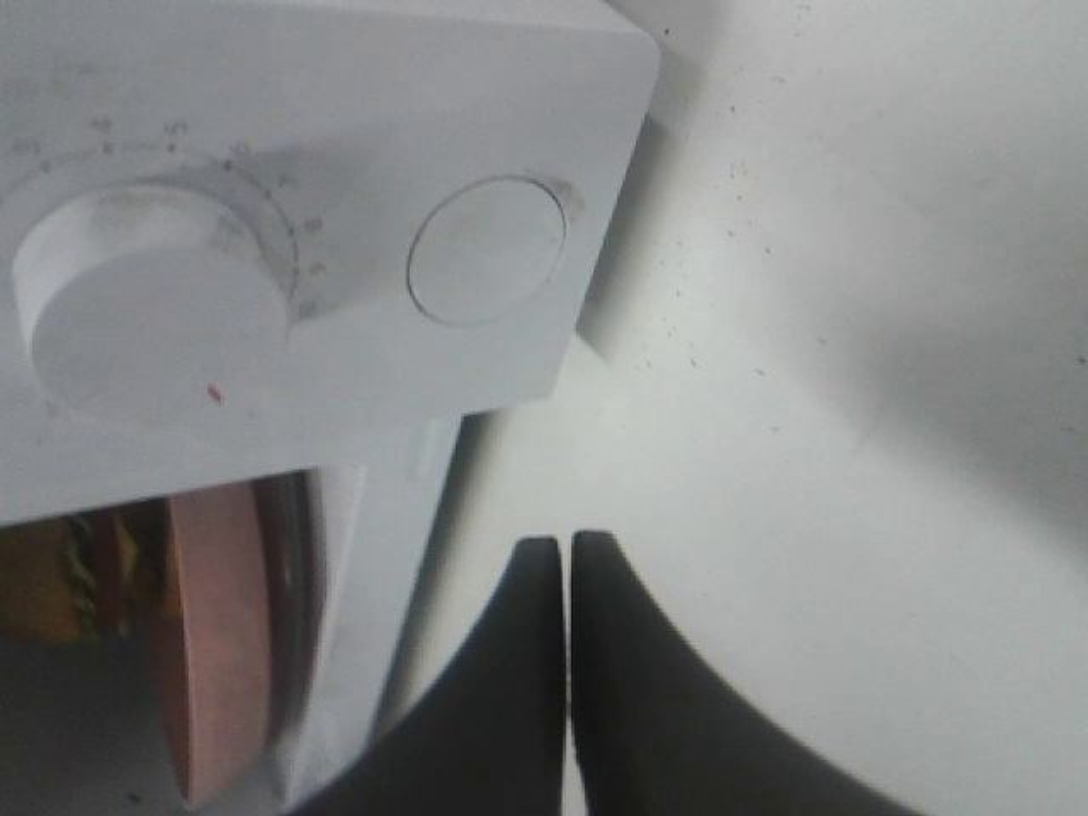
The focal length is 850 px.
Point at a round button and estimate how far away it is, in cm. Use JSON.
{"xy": [488, 247], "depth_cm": 16.8}
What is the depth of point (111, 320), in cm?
12.3
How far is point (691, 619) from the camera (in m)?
0.190
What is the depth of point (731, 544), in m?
0.179
